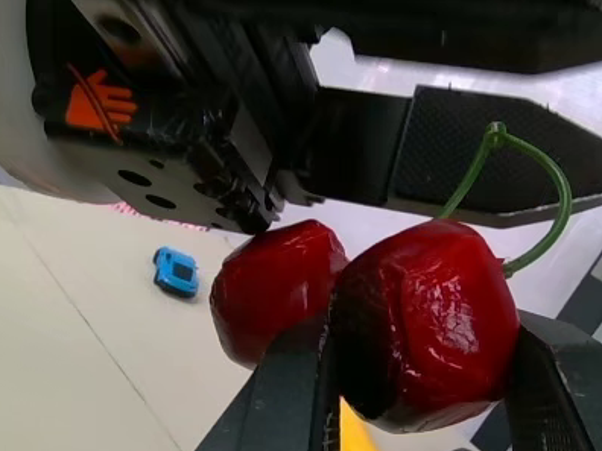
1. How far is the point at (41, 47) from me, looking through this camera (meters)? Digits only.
0.11
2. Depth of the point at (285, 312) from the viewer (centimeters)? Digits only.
10
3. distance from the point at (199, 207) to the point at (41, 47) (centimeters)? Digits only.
4
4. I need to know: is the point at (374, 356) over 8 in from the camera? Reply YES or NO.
NO
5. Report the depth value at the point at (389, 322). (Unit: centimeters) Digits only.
8
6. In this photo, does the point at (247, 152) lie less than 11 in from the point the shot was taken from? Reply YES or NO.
YES
